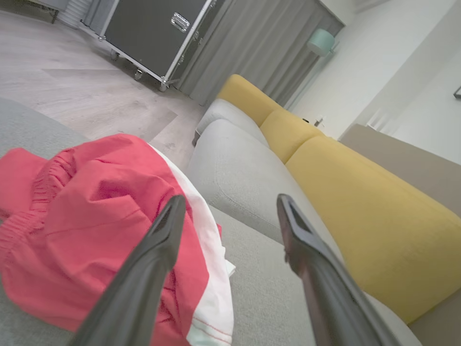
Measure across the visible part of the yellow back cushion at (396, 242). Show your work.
Real size ≈ 108.8 cm
Edge pixels: (289, 159), (456, 289)
Apparent size = sqrt((456 - 289)^2 + (289 - 159)^2) = 212 px
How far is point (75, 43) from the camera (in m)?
2.07
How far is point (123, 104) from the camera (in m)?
1.62
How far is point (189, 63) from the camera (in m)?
3.19
